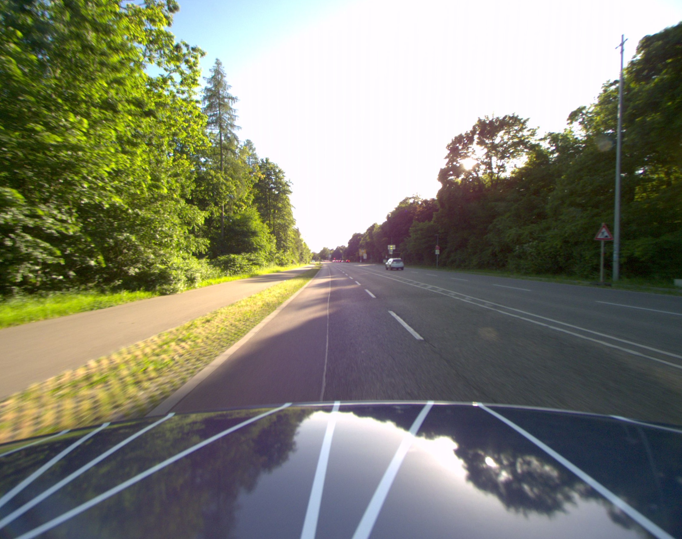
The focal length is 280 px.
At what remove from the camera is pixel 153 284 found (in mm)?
12585

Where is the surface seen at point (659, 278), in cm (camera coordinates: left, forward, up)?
(-1622, 1431, -44)

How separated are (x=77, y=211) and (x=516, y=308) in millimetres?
15350

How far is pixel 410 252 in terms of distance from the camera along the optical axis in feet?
208

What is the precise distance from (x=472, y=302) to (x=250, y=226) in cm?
2612

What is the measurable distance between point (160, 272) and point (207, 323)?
24.3 ft

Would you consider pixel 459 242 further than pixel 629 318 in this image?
Yes

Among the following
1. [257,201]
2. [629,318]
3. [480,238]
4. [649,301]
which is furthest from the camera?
[257,201]

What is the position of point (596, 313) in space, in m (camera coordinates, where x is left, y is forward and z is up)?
(-7.27, 7.99, -1.25)

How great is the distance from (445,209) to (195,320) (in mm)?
33749

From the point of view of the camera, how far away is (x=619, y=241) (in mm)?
15920

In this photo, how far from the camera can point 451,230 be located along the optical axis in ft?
141

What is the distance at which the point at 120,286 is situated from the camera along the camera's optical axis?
1155 centimetres

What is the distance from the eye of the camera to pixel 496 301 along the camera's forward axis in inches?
407

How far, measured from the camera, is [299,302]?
11.4 metres

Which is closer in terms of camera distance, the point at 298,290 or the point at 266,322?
the point at 266,322

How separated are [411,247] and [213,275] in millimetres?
43800

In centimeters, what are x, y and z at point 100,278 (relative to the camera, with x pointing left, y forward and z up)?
(985, 1119, -36)

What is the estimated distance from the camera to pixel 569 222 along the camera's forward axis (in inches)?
767

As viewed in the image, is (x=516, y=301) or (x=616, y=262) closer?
(x=516, y=301)

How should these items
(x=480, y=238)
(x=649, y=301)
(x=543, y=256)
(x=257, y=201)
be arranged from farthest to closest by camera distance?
(x=257, y=201), (x=480, y=238), (x=543, y=256), (x=649, y=301)

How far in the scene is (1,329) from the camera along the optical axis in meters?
6.49

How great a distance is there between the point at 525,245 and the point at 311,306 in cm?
2237
